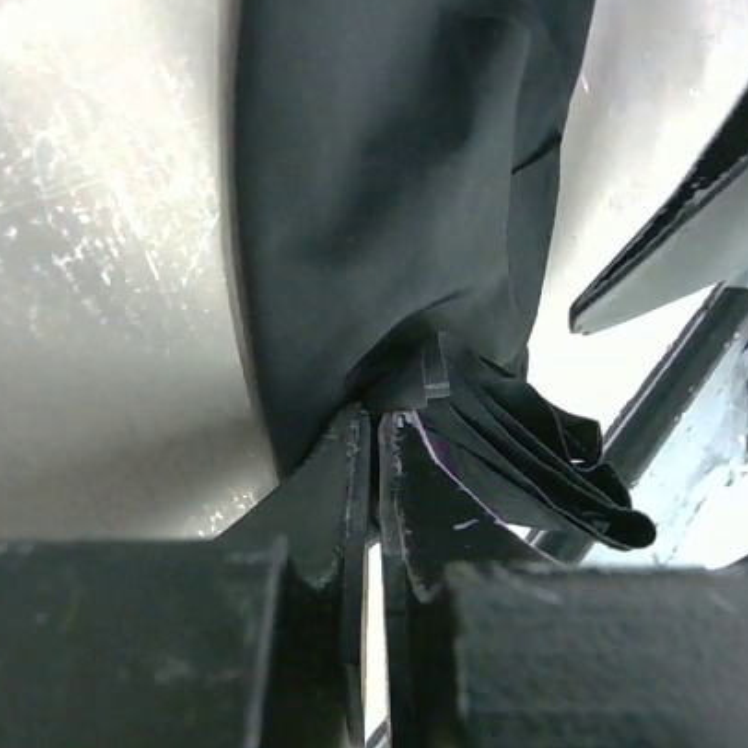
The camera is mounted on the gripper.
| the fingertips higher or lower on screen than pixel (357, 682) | Higher. |
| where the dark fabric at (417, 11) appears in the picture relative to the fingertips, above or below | Above. |
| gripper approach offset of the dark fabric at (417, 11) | 0.05 metres. |
